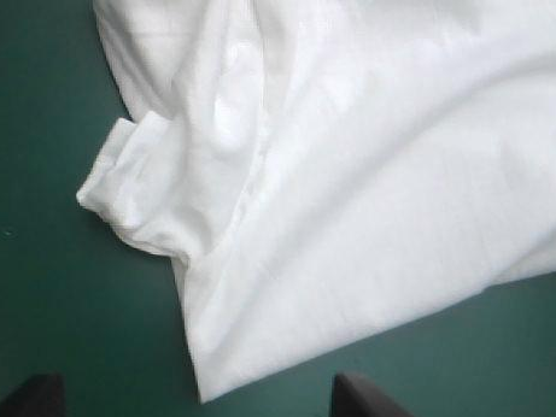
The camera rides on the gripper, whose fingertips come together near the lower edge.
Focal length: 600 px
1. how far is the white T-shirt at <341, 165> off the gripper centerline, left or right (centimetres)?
7.2 cm right
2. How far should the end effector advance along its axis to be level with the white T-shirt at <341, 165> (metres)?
0.190 m
